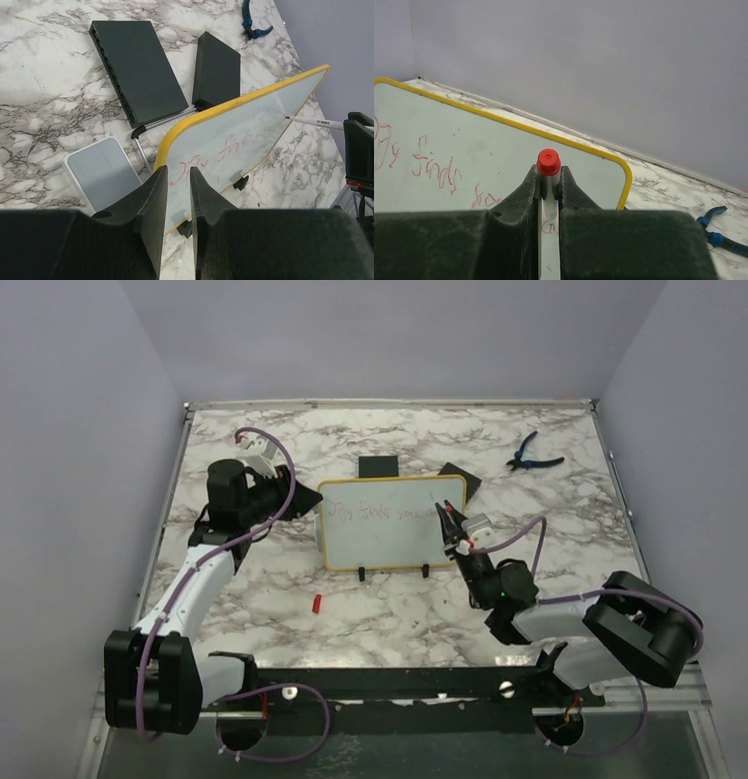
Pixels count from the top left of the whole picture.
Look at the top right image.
If I'm looking through this camera, how far away is the spot at pixel (457, 72) in m? Tell me briefly.

The depth is 0.729 m.

Depth estimate for the marker at (548, 160), please. Use m. Tell me briefly.

Its depth is about 0.108 m.

distance from camera to the spot at pixel (636, 39) in m? Tell me briefly.

Its depth is about 0.533 m.

Depth estimate for the spot at pixel (521, 50), please. Use m. Tell me briefly.

Roughly 0.632 m.

